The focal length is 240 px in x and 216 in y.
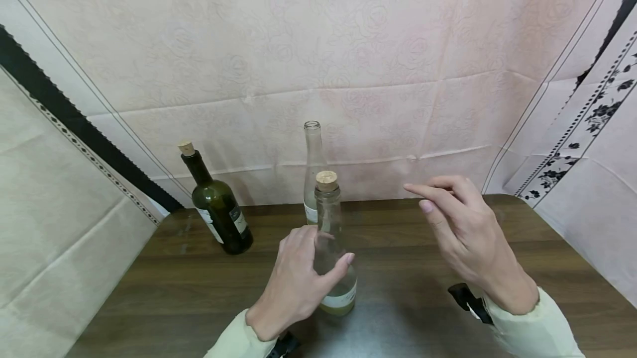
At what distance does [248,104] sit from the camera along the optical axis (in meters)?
0.45

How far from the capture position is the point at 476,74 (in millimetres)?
437

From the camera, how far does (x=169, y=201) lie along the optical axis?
0.67 metres

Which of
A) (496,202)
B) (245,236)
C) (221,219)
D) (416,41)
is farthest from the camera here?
(496,202)

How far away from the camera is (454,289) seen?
12.81 inches

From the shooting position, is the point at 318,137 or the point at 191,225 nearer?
the point at 318,137

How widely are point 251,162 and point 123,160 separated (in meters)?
0.28

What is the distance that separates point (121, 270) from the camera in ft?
1.74

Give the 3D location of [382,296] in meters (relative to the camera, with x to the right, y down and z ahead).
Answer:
(0.120, 0.252, 0.457)

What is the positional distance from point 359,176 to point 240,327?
0.42m

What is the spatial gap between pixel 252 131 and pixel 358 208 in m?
0.36

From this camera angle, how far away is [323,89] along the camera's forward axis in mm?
436

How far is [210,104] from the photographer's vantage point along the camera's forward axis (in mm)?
439

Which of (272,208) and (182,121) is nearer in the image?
(182,121)

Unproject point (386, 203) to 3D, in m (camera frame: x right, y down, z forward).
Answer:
(0.186, 0.075, 0.660)

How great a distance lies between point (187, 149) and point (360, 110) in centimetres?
31.6

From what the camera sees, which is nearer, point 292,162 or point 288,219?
point 292,162

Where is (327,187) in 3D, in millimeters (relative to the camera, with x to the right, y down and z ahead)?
(7, 9, 242)

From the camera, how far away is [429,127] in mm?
496

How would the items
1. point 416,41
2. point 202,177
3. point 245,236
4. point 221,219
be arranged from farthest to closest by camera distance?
point 245,236
point 221,219
point 202,177
point 416,41

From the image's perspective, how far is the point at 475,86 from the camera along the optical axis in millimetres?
452

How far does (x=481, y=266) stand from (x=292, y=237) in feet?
0.78

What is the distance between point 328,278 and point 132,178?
0.56m
